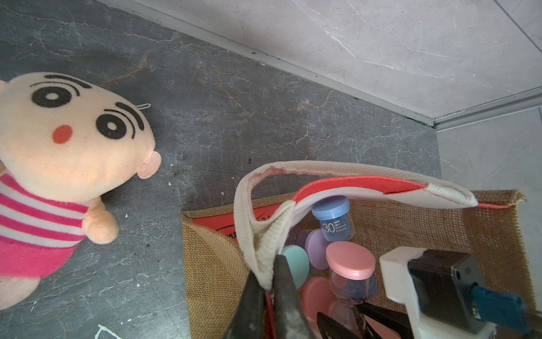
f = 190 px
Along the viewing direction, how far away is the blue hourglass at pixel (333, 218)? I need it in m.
About 0.186 m.

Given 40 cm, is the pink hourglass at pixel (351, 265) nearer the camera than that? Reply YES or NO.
YES

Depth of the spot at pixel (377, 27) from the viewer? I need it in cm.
It's about 30.5 cm away.

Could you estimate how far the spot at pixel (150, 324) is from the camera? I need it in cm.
That's 22.7 cm.

